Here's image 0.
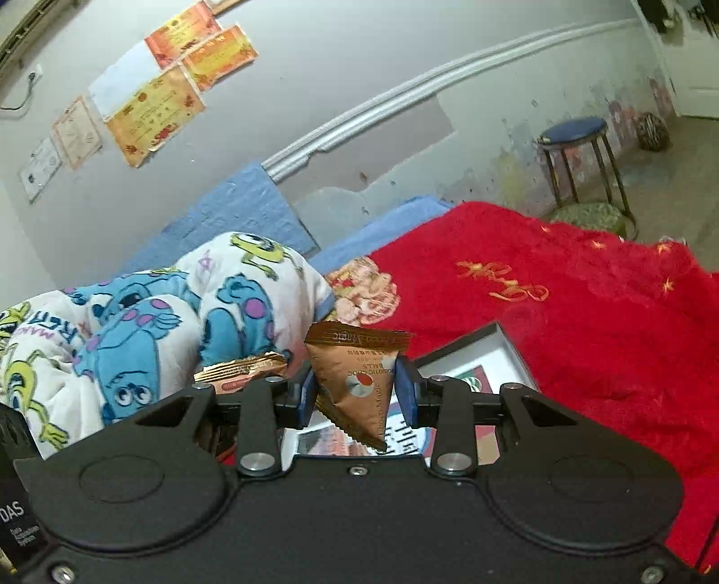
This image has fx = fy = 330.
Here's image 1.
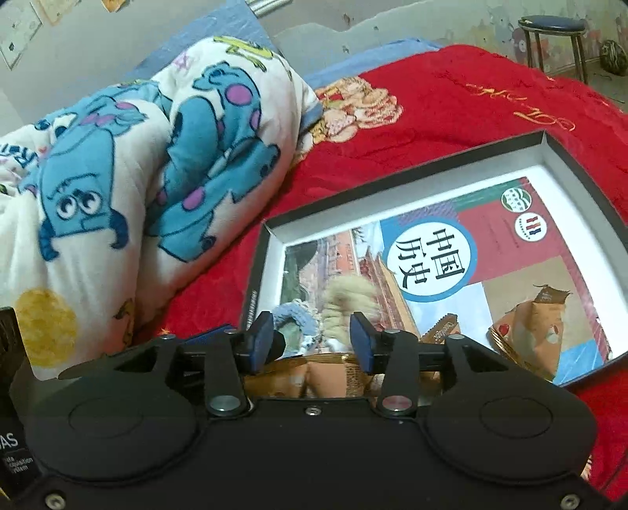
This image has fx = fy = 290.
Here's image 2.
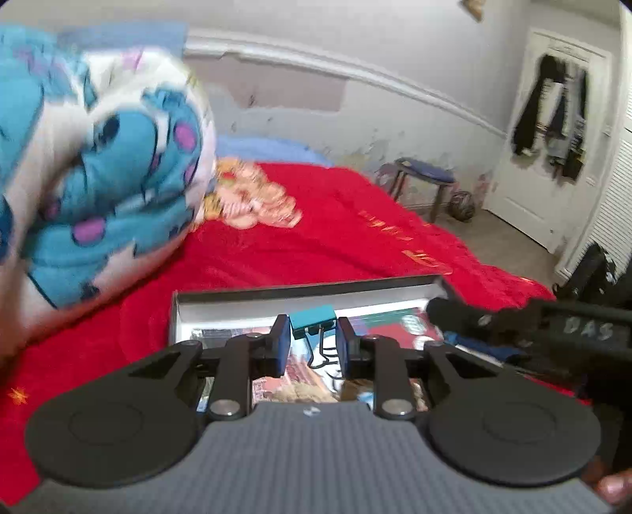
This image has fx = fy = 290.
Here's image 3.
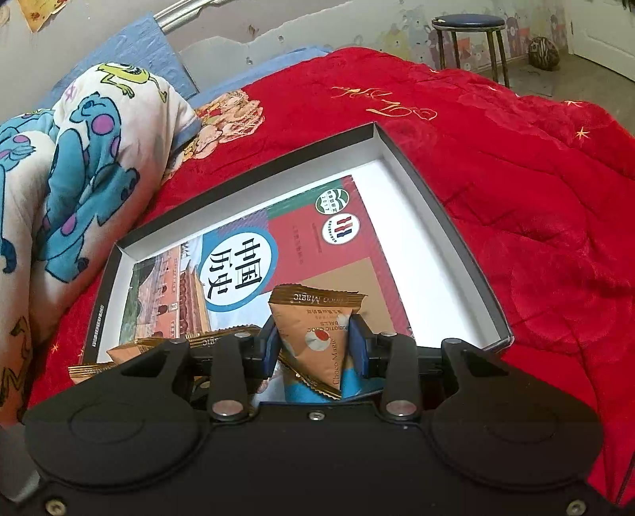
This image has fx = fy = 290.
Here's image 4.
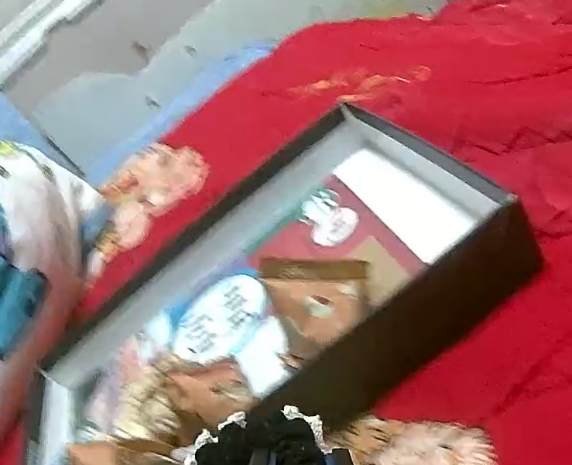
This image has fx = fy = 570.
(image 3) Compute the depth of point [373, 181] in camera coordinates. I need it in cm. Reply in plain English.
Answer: Around 25 cm.
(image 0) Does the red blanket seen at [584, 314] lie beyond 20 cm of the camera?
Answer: yes
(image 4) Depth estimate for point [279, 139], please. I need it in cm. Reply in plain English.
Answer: Around 55 cm.
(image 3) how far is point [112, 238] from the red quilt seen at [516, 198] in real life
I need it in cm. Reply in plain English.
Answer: Around 47 cm.
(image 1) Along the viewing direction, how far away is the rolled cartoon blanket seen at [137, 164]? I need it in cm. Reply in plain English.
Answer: It's roughly 29 cm from the lens.
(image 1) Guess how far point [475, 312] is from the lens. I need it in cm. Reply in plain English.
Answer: Roughly 18 cm.
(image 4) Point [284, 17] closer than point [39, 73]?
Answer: no
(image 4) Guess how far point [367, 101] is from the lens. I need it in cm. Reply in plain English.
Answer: About 48 cm.
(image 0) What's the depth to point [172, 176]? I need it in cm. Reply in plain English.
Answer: It's roughly 107 cm from the lens.
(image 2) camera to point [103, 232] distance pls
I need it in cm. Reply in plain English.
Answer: 23 cm from the camera.
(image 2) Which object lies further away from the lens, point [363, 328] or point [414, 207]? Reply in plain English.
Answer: I think point [414, 207].
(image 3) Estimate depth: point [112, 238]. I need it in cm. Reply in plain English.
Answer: It's about 34 cm away.
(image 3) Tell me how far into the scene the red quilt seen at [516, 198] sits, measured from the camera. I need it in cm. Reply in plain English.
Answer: It's roughly 19 cm from the lens.
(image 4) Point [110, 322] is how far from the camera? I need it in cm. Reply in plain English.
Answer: 43 cm or so.
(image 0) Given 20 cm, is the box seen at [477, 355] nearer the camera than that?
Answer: no
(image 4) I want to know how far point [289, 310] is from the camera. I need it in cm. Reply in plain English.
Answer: Roughly 26 cm from the viewpoint.
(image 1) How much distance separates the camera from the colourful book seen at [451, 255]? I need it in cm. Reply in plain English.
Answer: The camera is 22 cm from the colourful book seen at [451, 255].
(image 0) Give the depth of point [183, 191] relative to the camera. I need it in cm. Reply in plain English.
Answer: 110 cm from the camera.
